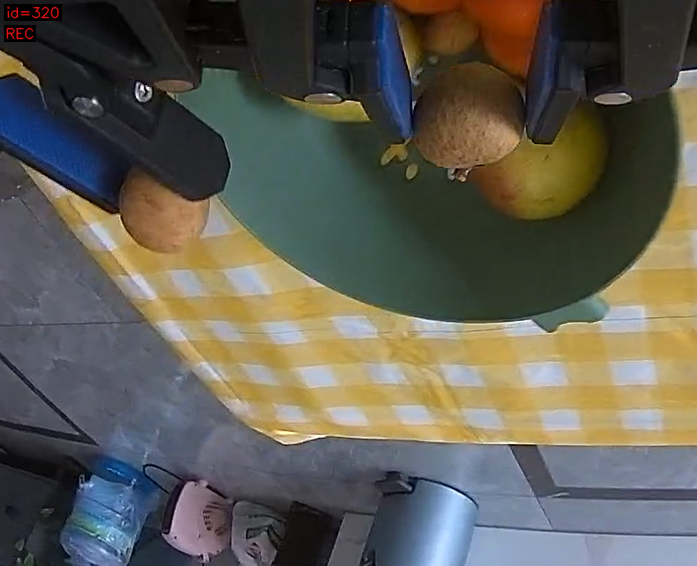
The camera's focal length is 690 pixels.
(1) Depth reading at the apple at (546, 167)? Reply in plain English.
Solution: Along the camera's viewing axis, the apple at (546, 167) is 10.3 inches out.
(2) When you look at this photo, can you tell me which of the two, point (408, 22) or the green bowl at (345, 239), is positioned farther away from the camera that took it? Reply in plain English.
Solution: Of point (408, 22) and the green bowl at (345, 239), the camera is farther from the green bowl at (345, 239).
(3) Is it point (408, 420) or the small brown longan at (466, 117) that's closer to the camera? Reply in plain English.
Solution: Of point (408, 420) and the small brown longan at (466, 117), the one in front from the camera's view is the small brown longan at (466, 117).
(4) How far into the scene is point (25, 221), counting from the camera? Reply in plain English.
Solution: Along the camera's viewing axis, point (25, 221) is 53.8 inches out.
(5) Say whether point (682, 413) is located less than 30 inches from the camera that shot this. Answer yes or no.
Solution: yes
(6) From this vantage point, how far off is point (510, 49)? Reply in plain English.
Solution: Point (510, 49) is at a depth of 9.7 inches.
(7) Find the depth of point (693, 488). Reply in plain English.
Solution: The depth of point (693, 488) is 49.9 inches.
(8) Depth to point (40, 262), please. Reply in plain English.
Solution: The distance from the camera to point (40, 262) is 57.7 inches.
